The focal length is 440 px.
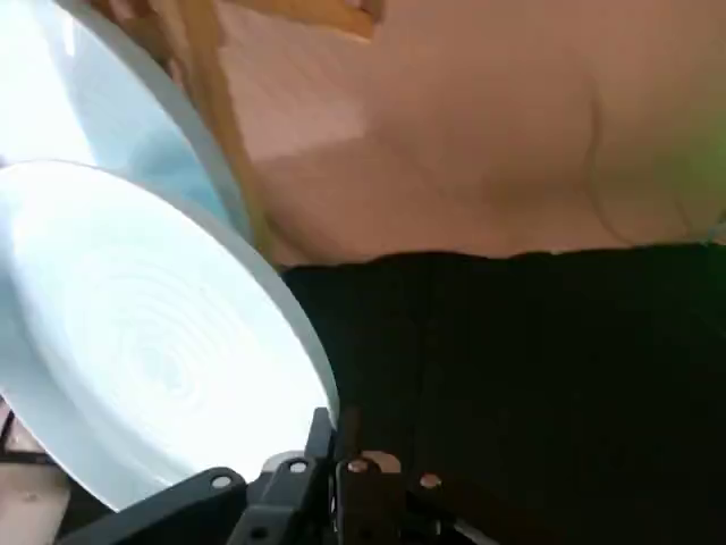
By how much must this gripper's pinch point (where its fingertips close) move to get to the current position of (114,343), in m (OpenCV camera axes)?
(-0.106, -0.023, 0.044)

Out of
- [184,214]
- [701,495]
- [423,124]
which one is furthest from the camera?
[701,495]

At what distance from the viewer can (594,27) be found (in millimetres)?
308

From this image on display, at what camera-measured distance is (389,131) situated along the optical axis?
17.53 inches

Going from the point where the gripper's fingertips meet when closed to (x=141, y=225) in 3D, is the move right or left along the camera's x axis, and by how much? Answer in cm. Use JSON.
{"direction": "left", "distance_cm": 6.6}

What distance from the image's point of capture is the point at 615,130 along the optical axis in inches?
15.70

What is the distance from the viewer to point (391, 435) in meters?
0.715

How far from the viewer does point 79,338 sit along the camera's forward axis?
0.205 m

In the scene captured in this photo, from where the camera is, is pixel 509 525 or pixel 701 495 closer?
pixel 509 525

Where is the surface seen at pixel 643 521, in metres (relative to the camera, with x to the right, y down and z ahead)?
(0.343, 0.304, 0.535)

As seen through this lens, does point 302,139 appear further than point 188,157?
Yes

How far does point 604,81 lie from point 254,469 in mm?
376

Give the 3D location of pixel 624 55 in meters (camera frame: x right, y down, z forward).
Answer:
(0.194, -0.164, 0.326)

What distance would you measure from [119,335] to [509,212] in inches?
19.11

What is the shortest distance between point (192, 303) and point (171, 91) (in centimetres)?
7.4

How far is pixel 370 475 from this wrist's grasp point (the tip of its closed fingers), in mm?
52

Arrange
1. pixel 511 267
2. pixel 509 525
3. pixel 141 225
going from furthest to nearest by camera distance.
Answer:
1. pixel 511 267
2. pixel 141 225
3. pixel 509 525

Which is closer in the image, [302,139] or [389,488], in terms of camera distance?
[389,488]

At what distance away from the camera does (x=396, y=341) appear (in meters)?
0.754

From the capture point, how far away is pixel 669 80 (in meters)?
0.341

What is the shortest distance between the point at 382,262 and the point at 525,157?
1.273ft

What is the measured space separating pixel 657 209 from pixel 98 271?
568mm

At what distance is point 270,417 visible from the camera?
171 millimetres

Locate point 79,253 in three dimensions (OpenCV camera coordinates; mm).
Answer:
(-111, -8, 171)

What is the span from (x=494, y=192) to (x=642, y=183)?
15.5 centimetres

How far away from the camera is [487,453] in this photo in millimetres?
638

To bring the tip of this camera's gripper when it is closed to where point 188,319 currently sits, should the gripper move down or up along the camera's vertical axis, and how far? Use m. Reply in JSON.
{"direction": "up", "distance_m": 0.037}
